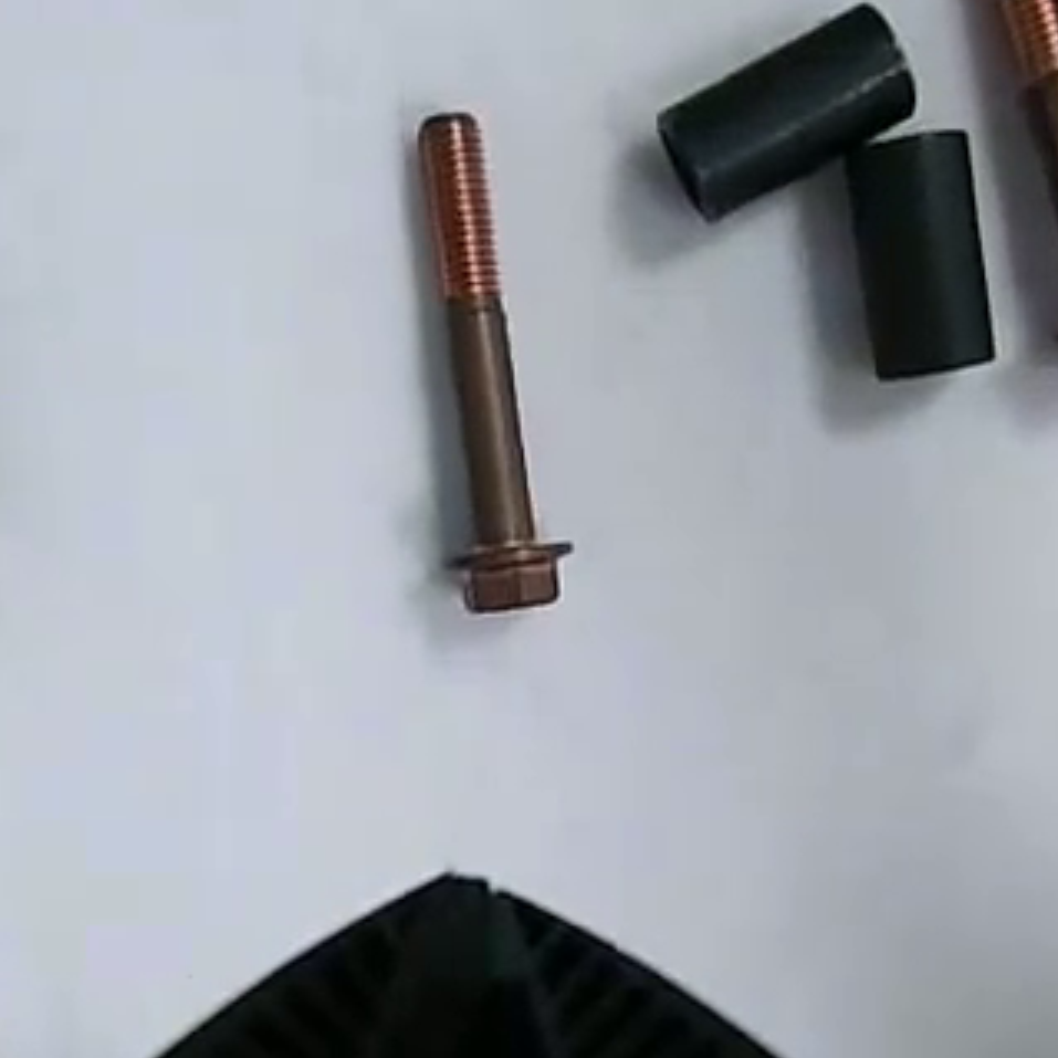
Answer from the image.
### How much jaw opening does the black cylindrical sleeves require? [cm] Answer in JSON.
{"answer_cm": 1.7}

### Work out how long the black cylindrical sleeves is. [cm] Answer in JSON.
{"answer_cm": 3.4}

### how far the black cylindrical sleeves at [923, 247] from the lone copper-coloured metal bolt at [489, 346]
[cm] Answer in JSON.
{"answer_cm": 6.6}

